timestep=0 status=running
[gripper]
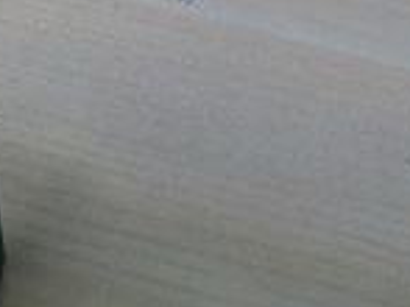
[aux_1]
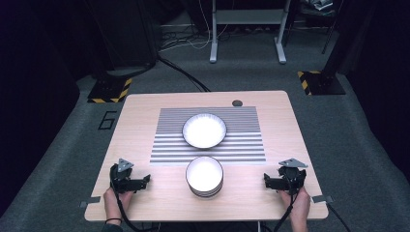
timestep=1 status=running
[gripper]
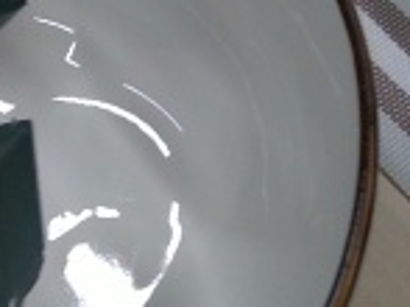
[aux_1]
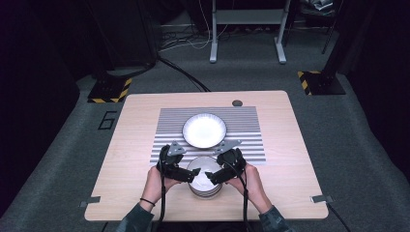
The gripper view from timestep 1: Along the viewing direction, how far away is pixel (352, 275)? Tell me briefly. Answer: In camera coordinates, pixel (352, 275) has a depth of 6.8 cm.
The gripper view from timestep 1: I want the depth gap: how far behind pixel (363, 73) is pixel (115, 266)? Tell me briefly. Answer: The front-to-back separation from pixel (363, 73) back to pixel (115, 266) is 10.2 cm.
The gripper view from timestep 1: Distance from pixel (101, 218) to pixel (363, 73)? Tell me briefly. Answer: Pixel (101, 218) lies at a distance from pixel (363, 73) of about 11.4 cm.
